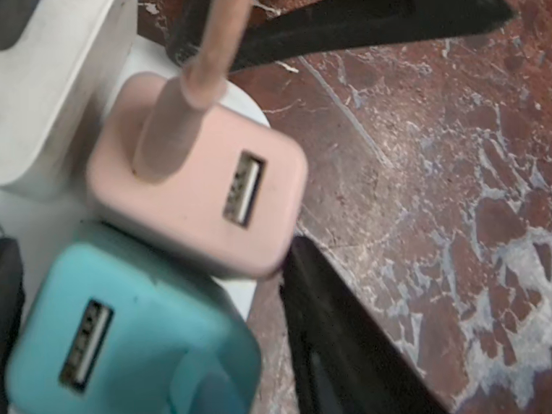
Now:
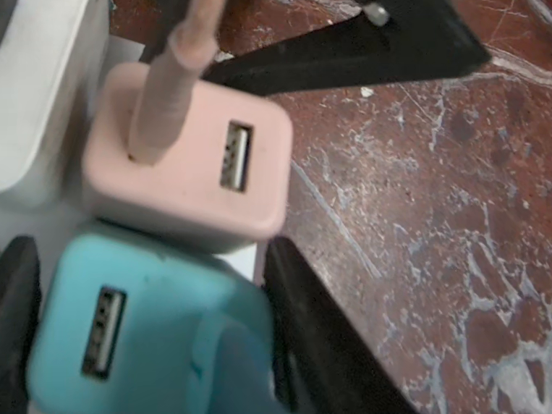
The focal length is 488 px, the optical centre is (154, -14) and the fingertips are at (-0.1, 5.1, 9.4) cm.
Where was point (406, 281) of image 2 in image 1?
[418, 172]
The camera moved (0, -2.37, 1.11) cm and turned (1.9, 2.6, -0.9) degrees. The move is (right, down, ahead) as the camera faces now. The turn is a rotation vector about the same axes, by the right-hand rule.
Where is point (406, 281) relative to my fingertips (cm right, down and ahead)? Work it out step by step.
Same point in image 1: (418, 172)
Lens distortion: small
Without the rotation = (418, 172) rotated by (-1.9, -2.6, 0.9) degrees = (390, 190)
Parallax in y = 190 - 281 = -91 px
Pixels from centre = 190 - (-14) = 204 px
Depth = (focal length × move down - pixels from centre × move ahead) / parallax = (488 × (-2.37) - 204 × 1.11) / (-91) = (-1156.56 - 226.44) / (-91) = -1383 / (-91) = 15.2 cm
Right of the camera ≈ 7.8 cm
Down from the camera ≈ 8.6 cm
From the fingertips = (right, down, depth) - fingertips = (7.8, 8.6, 15.2) - (-0.1, 5.1, 9.4) = (7.9, 3.5, 5.8) cm
Between the fingers? no
